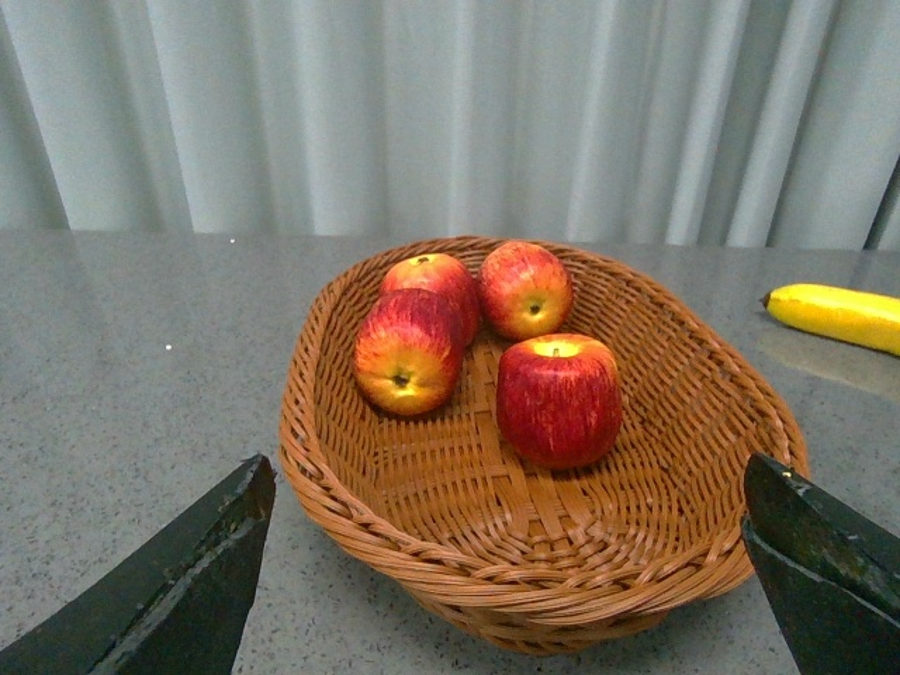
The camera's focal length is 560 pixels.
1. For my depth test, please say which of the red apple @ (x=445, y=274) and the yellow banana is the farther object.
My answer is the yellow banana.
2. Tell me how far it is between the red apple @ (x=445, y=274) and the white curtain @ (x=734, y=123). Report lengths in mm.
About 455 mm.
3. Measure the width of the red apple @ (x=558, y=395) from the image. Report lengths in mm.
Something like 62 mm.
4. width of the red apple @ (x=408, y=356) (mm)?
Around 62 mm, I'd say.
